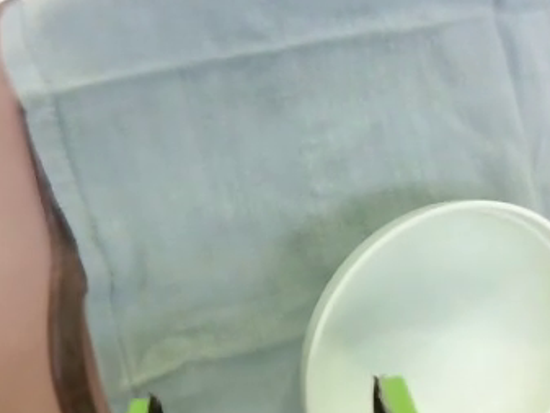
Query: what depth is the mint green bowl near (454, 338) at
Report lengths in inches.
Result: 8.2
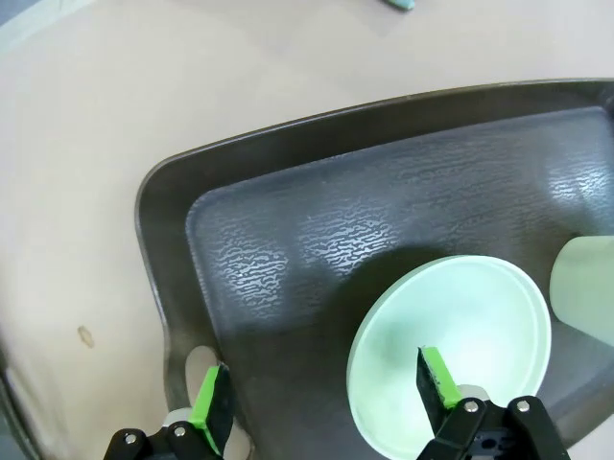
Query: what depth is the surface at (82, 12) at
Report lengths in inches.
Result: 6.4
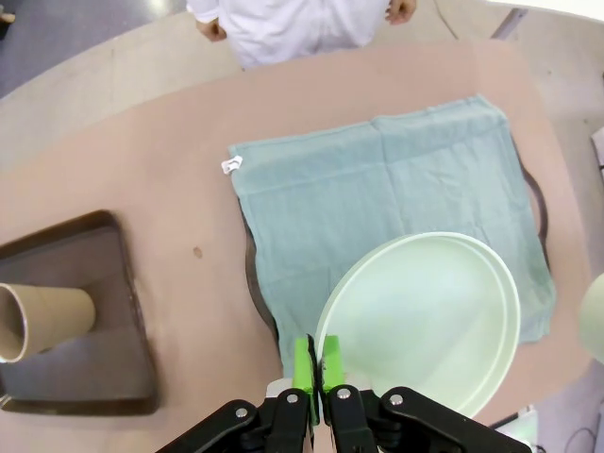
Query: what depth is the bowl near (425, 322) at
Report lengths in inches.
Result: 6.7
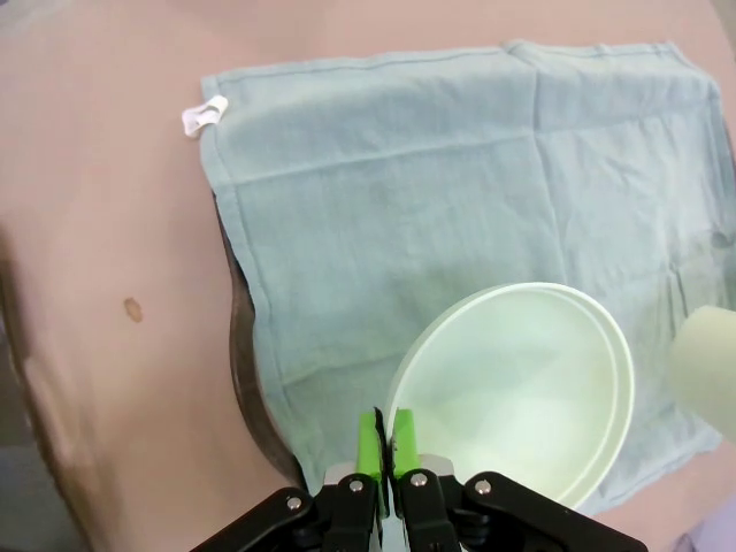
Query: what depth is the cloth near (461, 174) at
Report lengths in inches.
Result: 9.4
